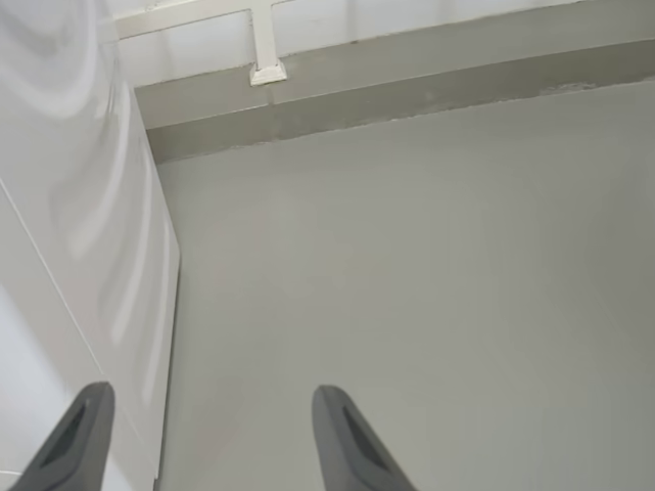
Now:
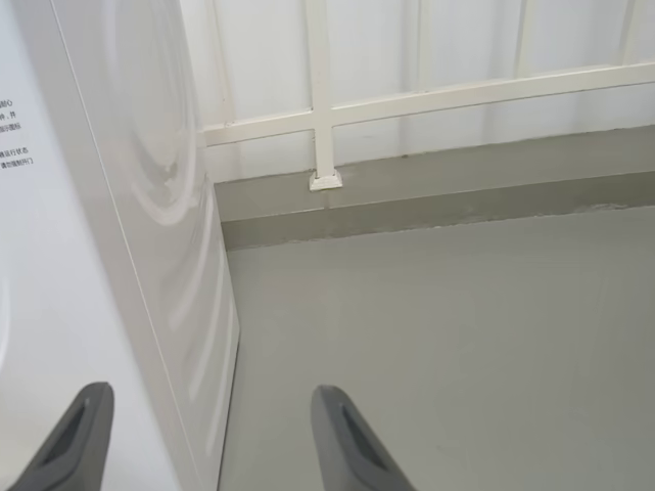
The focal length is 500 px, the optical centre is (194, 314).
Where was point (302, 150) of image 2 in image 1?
[240, 39]
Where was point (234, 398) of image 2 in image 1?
[178, 331]
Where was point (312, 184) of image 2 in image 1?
[252, 78]
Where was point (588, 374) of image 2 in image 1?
[566, 272]
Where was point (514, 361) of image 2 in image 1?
[485, 263]
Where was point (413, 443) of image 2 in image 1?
[380, 365]
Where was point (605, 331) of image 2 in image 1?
[581, 223]
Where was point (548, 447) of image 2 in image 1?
[528, 357]
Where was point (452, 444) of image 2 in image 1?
[423, 362]
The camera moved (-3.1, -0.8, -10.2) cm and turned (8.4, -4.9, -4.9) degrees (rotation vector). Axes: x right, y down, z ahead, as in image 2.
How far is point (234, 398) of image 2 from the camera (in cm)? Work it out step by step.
Match in image 1: (178, 331)
Lens distortion: small
With the camera's turn undone = (178, 331) rotated by (-8.4, 4.9, 4.9) degrees = (216, 406)
Shift in x = 216 - 234 = -18 px
Pixels from centre = 216 - 194 = 22 px
Depth = (focal length · move right - pixels from centre · move ahead) / shift = (500 · (-3.1) - 22 · (-10.2)) / (-18) = (-1550 - (-224.4)) / (-18) = -1325.6 / (-18) = 73.6 cm
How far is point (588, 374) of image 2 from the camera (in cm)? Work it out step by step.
Match in image 1: (566, 272)
Lens distortion: too large to triangulate
Depth ≈ 62.2 cm
